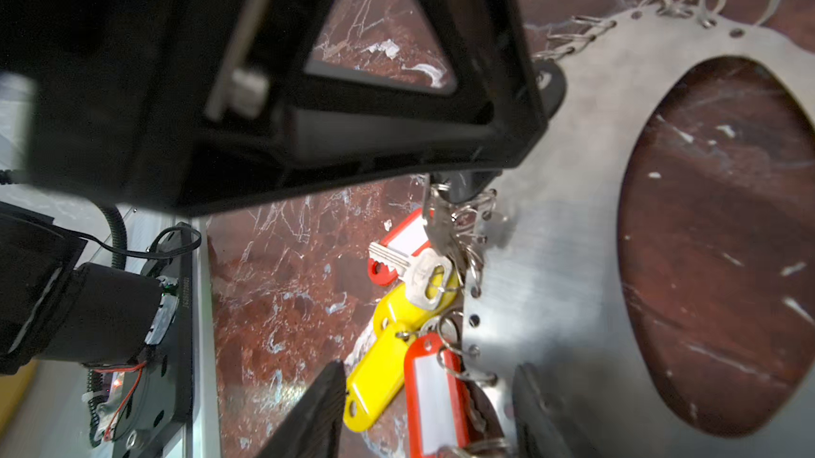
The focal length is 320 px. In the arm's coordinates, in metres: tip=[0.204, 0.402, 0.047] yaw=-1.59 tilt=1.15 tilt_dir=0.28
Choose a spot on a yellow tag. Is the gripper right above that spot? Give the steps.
Yellow tag: at (374, 379)
Spot straight below the gripper: (466, 385)
Gap right in the picture: about -0.046 m
Gap up in the picture: about 0.005 m
Picture right, in the arm's axes = (cos(yaw), sin(yaw)) = (cos(-1.59), sin(-1.59)) = (-0.019, -1.000)
Picture up, in the arm's axes = (-sin(yaw), cos(yaw)) = (1.000, -0.019)
Move = gap right * picture right + gap up * picture up = -0.046 * (-0.019, -1.000) + 0.005 * (1.000, -0.019) = (0.006, 0.046) m
New position = tip + move = (0.204, 0.402) + (0.006, 0.046) = (0.210, 0.448) m
Length of the move = sqrt(0.006^2 + 0.046^2) = 0.046 m
Lined up (within 0.02 m)? 0.046 >= 0.02, so no
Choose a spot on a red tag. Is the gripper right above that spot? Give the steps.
Red tag: at (434, 400)
Spot straight below the gripper: (466, 385)
Gap right in the picture: about -0.012 m
Gap up in the picture: about -0.004 m
Picture right, in the arm's axes = (cos(yaw), sin(yaw)) = (cos(-1.59), sin(-1.59)) = (-0.019, -1.000)
Picture up, in the arm's axes = (-sin(yaw), cos(yaw)) = (1.000, -0.019)
Move = gap right * picture right + gap up * picture up = -0.012 * (-0.019, -1.000) + (-0.004) * (1.000, -0.019) = (-0.004, 0.012) m
New position = tip + move = (0.204, 0.402) + (-0.004, 0.012) = (0.200, 0.414) m
Length of the move = sqrt((-0.004)^2 + 0.012^2) = 0.013 m
Lined up (within 0.02 m)? 0.013 < 0.02, so yes
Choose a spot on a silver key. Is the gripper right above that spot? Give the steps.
Silver key: at (413, 266)
Spot straight below the gripper: (466, 385)
Gap right in the picture: about -0.025 m
Gap up in the picture: about 0.049 m
Picture right, in the arm's axes = (cos(yaw), sin(yaw)) = (cos(-1.59), sin(-1.59)) = (-0.019, -1.000)
Picture up, in the arm's axes = (-sin(yaw), cos(yaw)) = (1.000, -0.019)
Move = gap right * picture right + gap up * picture up = -0.025 * (-0.019, -1.000) + 0.049 * (1.000, -0.019) = (0.049, 0.024) m
New position = tip + move = (0.204, 0.402) + (0.049, 0.024) = (0.253, 0.426) m
Length of the move = sqrt(0.049^2 + 0.024^2) = 0.055 m
Lined up (within 0.02 m)? 0.055 >= 0.02, so no
